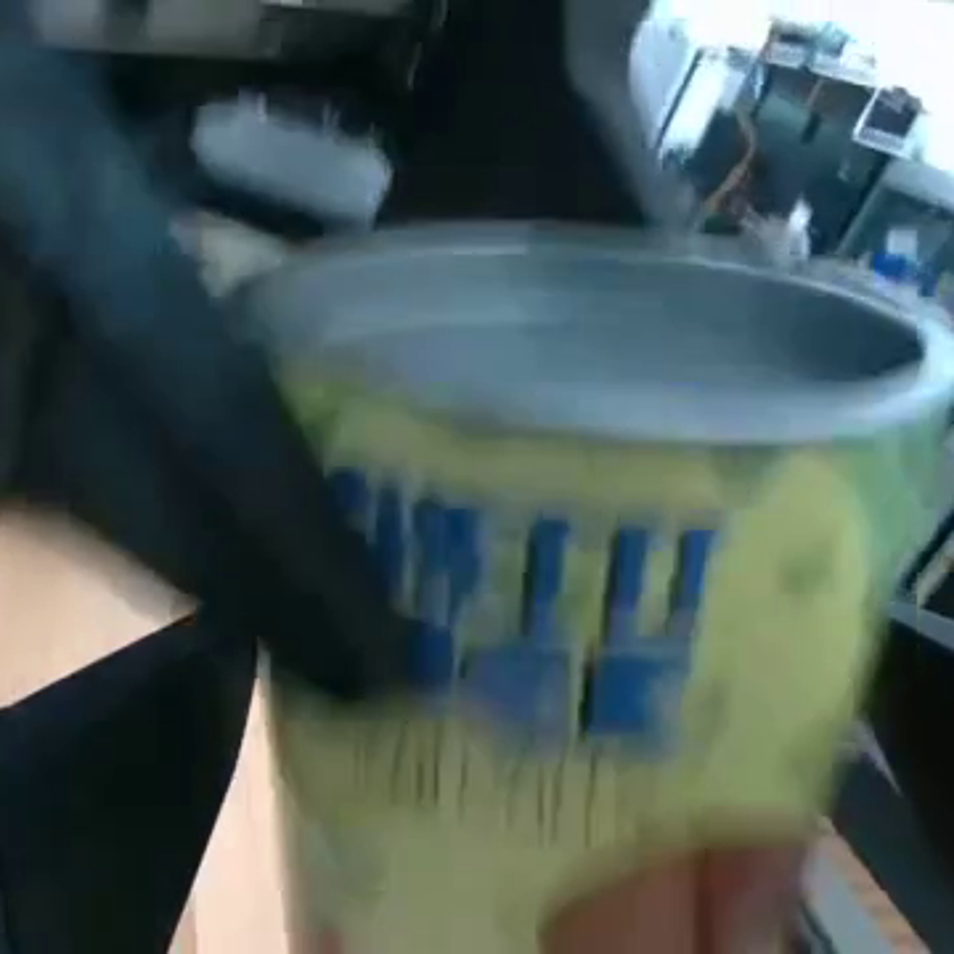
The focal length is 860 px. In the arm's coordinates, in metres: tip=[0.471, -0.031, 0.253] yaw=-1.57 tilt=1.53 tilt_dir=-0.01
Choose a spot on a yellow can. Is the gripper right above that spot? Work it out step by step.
Yellow can: at (571, 555)
Spot straight below the gripper: (570, 629)
Error right in the picture ≈ -0.015 m
Error up in the picture ≈ -0.037 m, after correcting for the viewing angle (in raw pixels, the point is above the landing spot)
Picture right, in the arm's axes = (cos(yaw), sin(yaw)) = (cos(-1.57), sin(-1.57)) = (0.001, -1.000)
Picture up, in the arm's axes = (-sin(yaw), cos(yaw)) = (1.000, 0.001)
Move = error right · picture right + error up · picture up = -0.015 · (0.001, -1.000) + (-0.037) · (1.000, 0.001) = (-0.037, 0.015) m
Target = tip + move = (0.471, -0.031) + (-0.037, 0.015) = (0.434, -0.016) m
Distance to move = √((-0.037)² + 0.015²) = 0.040 m
Lined up (within 0.02 m)? 0.040 ≥ 0.02, so no
